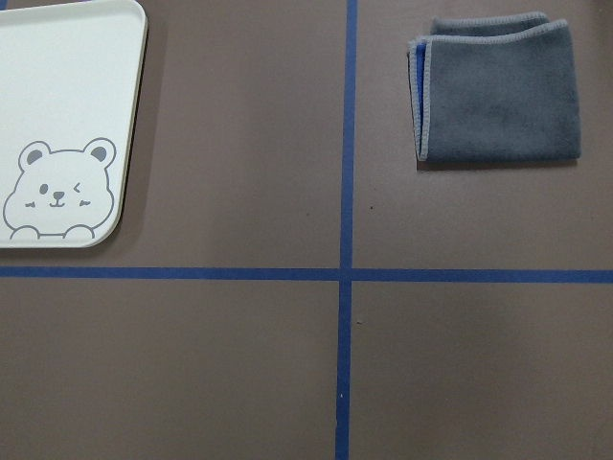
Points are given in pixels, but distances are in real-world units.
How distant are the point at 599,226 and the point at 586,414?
0.138m

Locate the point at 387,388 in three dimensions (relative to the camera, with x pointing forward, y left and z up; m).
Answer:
(0.334, -0.060, -0.121)

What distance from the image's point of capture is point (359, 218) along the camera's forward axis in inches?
14.59

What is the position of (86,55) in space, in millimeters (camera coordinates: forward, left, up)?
(460, 230, 181)

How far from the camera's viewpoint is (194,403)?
0.353 metres

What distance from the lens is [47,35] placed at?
47.5cm

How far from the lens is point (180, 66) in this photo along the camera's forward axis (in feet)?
1.440

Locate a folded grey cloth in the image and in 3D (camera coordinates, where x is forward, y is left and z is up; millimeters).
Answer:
(498, 92), at (369, -159, 113)

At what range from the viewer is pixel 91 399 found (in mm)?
367

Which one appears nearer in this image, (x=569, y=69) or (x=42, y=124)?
(x=569, y=69)

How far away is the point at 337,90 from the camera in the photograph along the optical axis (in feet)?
1.327

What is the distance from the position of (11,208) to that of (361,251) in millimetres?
337

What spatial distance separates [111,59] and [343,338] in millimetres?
362

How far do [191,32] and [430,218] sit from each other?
0.302 m

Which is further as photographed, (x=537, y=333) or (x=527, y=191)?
(x=527, y=191)

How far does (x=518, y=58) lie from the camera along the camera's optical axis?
0.373m

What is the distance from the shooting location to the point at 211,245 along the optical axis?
0.385 meters
